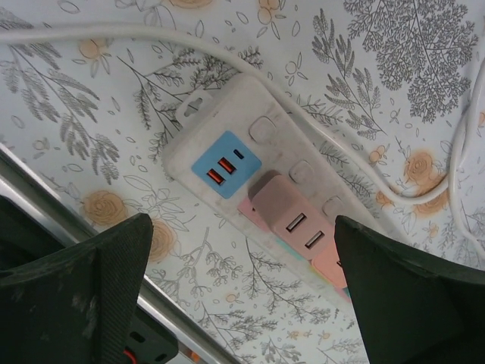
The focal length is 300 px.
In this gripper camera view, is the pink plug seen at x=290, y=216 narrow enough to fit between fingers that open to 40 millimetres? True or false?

True

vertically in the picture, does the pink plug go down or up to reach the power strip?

Up

